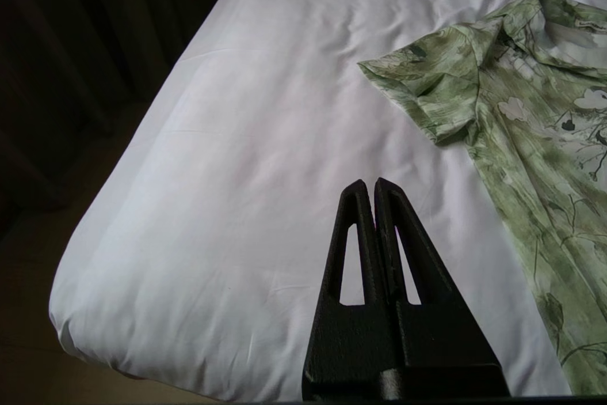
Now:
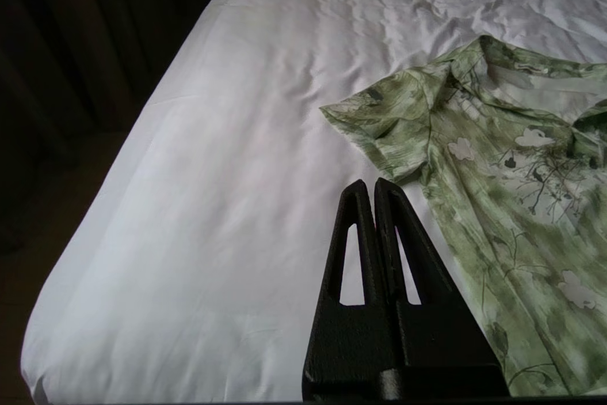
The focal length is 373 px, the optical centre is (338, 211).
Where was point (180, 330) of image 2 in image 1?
[206, 282]
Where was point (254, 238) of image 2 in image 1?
[284, 193]
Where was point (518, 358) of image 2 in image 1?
[574, 334]
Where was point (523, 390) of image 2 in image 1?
[579, 371]
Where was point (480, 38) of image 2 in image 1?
out of view
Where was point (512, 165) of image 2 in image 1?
[571, 127]
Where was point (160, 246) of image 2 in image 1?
[187, 196]
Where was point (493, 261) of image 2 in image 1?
[549, 227]
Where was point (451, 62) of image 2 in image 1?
[504, 17]
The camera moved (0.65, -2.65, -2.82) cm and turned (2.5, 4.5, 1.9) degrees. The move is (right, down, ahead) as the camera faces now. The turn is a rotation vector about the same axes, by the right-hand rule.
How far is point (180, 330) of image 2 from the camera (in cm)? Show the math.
In image 1: (206, 282)
Lens distortion: small
Corrected for the turn = (206, 282) rotated by (-2.5, -4.5, -1.9) degrees = (173, 307)
Disparity in y = 307 - 330 = -23 px
Pixels from centre = 307 - 211 = 96 px
Depth = (focal length * move down - pixels from centre * move ahead) / disparity = (373 * (-2.65) - 96 * (-2.82)) / (-23) = (-988.45 - (-270.72)) / (-23) = -717.73 / (-23) = 31.2 cm
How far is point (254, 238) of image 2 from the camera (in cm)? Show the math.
In image 1: (284, 193)
Lens distortion: small
Corrected for the turn = (284, 193) rotated by (-2.5, -4.5, -1.9) degrees = (253, 211)
Disparity in y = 211 - 238 = -27 px
Pixels from centre = 211 - 211 = 0 px
Depth = (focal length * move down - pixels from centre * move ahead) / disparity = (373 * (-2.65) - 0 * (-2.82)) / (-27) = (-988.45 - 0) / (-27) = -988.45 / (-27) = 36.6 cm
